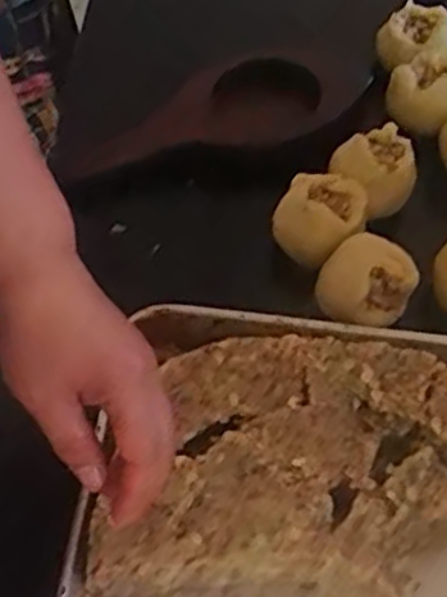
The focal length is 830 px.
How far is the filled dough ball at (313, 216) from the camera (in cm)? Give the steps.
Endpoints: (315, 173), (315, 270)
Physical size ≈ 8.1 cm
Size in the image = 270 - 173 = 97 px
Depth = focal length * physical size / size in the image = 830 * 8.1 / 97 = 69.3 cm
